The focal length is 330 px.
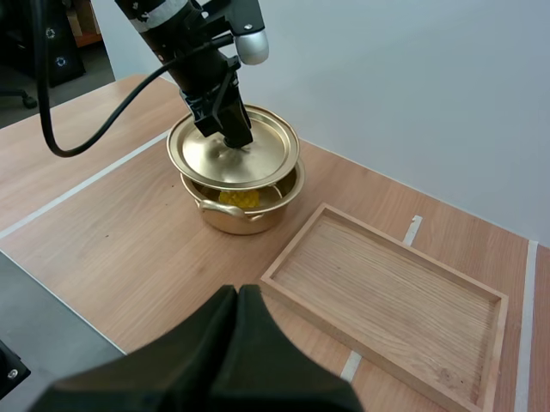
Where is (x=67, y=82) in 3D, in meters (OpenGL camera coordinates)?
(-1.263, 0.764, -1.985)

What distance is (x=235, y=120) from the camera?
1.232 ft

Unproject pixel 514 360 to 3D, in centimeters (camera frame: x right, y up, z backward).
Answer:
(26.6, -17.0, -37.0)

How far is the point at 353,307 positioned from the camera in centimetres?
38.9

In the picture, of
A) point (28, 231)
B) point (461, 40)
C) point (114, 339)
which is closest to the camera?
point (114, 339)

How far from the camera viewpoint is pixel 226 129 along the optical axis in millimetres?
385

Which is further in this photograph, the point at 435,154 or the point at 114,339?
the point at 435,154

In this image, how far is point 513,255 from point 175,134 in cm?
50.2

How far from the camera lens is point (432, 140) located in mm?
493

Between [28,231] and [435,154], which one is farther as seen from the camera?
[435,154]

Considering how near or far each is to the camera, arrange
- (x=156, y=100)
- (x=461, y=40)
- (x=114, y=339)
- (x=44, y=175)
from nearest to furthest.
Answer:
(x=114, y=339) → (x=461, y=40) → (x=44, y=175) → (x=156, y=100)

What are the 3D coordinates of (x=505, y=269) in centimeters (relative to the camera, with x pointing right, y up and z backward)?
(31.8, -8.3, -45.9)

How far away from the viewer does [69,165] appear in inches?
20.56

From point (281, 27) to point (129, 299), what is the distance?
447 mm

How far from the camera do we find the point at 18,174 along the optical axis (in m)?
0.499

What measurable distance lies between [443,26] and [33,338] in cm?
130.3

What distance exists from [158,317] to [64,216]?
21.0 centimetres

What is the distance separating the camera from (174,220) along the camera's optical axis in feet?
1.528

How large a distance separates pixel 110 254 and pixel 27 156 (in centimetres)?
26.1

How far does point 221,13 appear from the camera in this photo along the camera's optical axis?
298mm

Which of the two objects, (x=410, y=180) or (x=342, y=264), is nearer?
(x=342, y=264)

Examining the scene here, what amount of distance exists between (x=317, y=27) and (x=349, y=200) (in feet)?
0.861

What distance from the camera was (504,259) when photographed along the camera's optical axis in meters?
0.471
